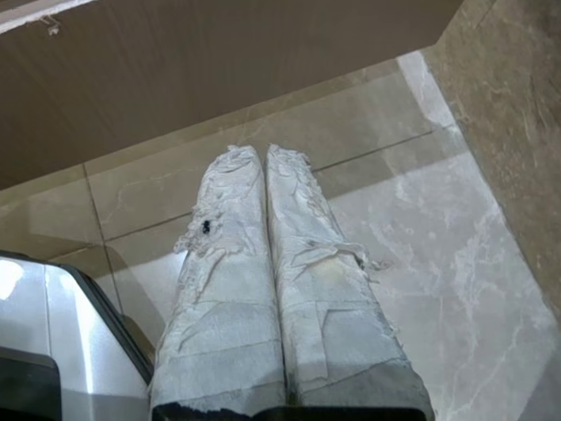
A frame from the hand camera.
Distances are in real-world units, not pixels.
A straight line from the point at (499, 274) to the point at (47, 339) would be 23.6 inches long.
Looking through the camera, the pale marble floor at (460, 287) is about 29.7 inches away.
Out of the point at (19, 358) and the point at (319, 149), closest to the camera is the point at (19, 358).
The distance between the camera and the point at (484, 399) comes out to 28.4 inches.
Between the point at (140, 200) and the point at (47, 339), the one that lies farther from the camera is the point at (140, 200).
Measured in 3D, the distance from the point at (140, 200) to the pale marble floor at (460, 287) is 18.9 inches.
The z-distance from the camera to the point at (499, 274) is 29.9 inches.
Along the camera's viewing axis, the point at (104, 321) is 20.0 inches out.
